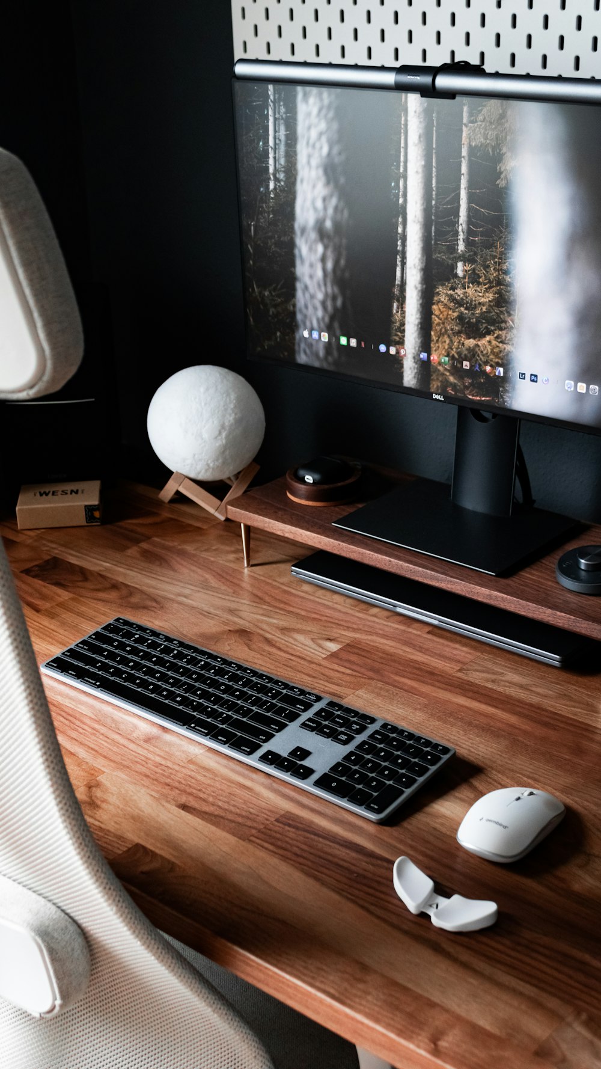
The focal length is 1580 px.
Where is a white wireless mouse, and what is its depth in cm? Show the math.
Position in the image: (509, 822)
Opposite edges: (458, 842), (562, 804)
Span in pixels = √((562 − 458)² + (842 − 804)²) = 111 px
Physical span ≈ 9.6 cm
Distance = focal length × physical span ÷ span in pixels = 1580 × 9.6 ÷ 111 = 136.6 cm
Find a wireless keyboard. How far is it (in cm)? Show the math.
Position in the image: (253, 716)
Opposite edges: (71, 646), (427, 780)
Span in pixels = √((427 − 71)² + (780 − 646)²) = 380 px
Physical span ≈ 36.9 cm
Distance = focal length × physical span ÷ span in pixels = 1580 × 36.9 ÷ 380 = 153.4 cm
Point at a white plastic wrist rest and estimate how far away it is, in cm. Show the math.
Position in the image: (437, 905)
Opposite edges: (392, 876), (489, 926)
Span in pixels = √((489 − 392)² + (926 − 876)²) = 109 px
Physical span ≈ 9.0 cm
Distance = focal length × physical span ÷ span in pixels = 1580 × 9.0 ÷ 109 = 130.5 cm
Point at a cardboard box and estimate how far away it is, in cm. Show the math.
Position in the image: (59, 505)
Opposite edges: (17, 509), (100, 500)
Span in pixels = √((100 − 17)² + (509 − 500)²) = 83 px
Physical span ≈ 10.5 cm
Distance = focal length × physical span ÷ span in pixels = 1580 × 10.5 ÷ 83 = 199.9 cm
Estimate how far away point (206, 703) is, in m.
1.562
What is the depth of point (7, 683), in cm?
114.2
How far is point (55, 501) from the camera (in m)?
2.006
